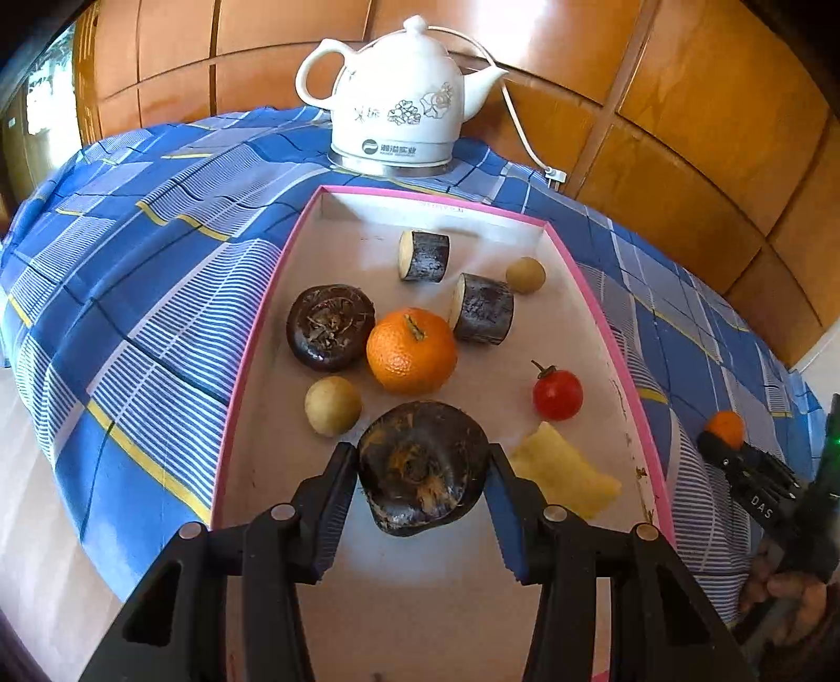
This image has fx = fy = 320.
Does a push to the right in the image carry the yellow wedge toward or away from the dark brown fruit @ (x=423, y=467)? away from
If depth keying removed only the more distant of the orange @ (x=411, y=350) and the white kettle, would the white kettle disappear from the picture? yes
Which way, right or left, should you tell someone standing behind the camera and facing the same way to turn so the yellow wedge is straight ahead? right
